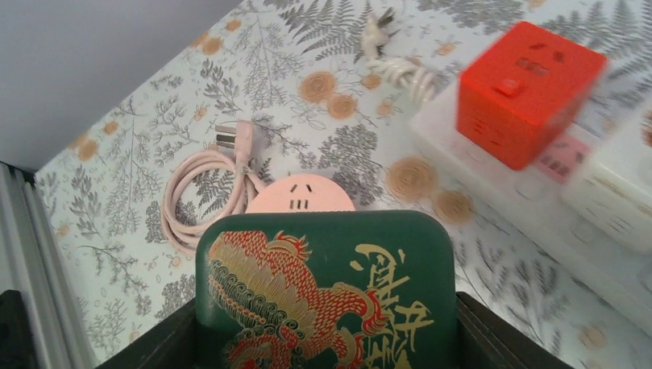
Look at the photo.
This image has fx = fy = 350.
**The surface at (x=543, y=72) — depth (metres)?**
0.202 m

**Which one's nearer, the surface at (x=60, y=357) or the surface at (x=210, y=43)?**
the surface at (x=60, y=357)

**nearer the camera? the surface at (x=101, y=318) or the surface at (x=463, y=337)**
the surface at (x=463, y=337)

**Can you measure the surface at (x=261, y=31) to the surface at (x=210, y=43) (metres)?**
0.072 m

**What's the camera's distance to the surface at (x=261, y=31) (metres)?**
0.430 m

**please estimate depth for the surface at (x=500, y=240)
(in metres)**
0.254 m

